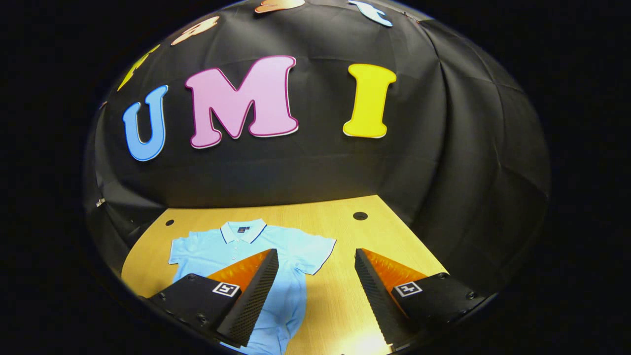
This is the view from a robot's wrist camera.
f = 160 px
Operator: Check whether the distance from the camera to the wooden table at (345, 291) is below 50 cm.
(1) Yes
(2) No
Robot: (1)
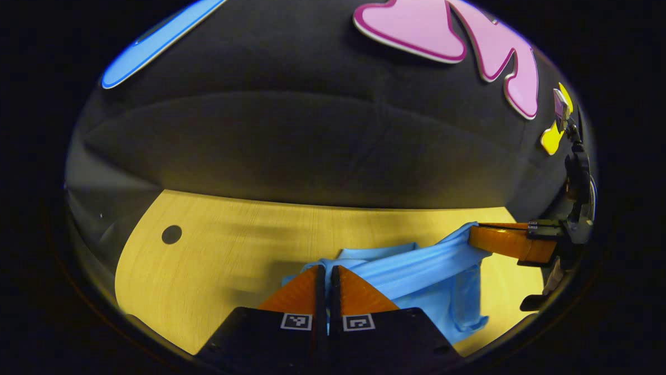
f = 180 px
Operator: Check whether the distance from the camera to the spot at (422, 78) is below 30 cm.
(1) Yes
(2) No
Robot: (1)
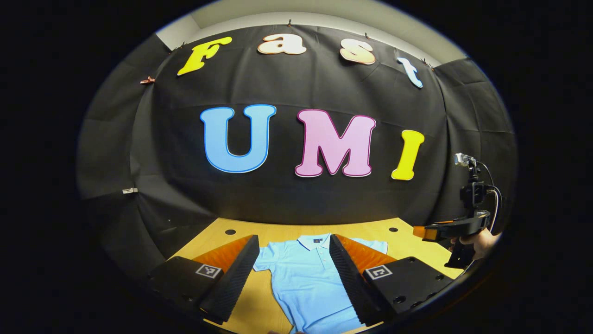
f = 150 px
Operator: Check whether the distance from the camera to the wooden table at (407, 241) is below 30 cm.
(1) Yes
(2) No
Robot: (2)
